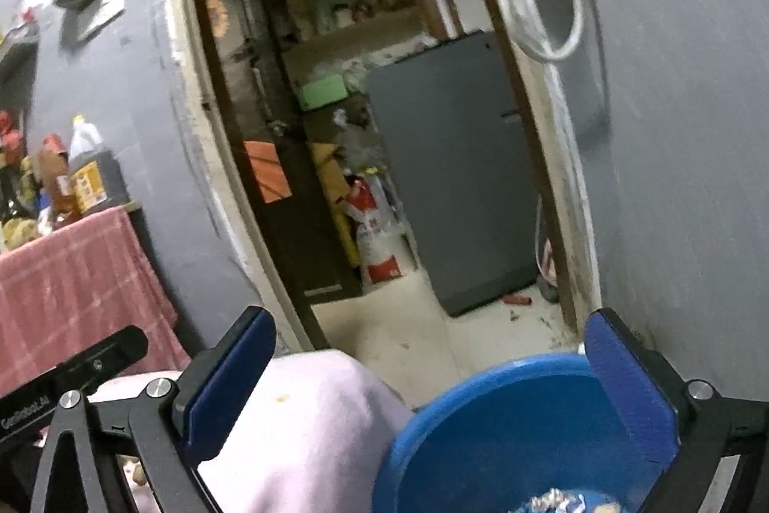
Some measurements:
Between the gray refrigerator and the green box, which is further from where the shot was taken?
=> The green box, I'd say.
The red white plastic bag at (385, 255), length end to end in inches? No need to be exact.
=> About 19 inches, I think.
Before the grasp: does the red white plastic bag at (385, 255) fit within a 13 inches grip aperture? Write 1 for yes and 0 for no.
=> 1
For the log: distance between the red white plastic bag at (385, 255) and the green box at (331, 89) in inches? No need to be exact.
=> Around 34 inches.
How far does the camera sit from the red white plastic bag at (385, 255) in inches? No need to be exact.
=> Roughly 66 inches from the viewpoint.
